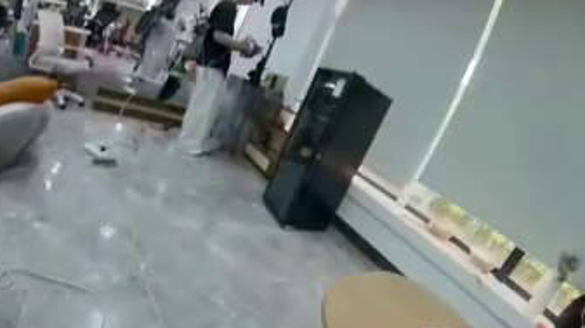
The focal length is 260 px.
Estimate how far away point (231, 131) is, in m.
2.681
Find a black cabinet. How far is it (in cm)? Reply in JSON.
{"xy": [323, 150], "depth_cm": 150.7}
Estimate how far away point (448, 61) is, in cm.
158.3
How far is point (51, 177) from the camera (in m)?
1.104
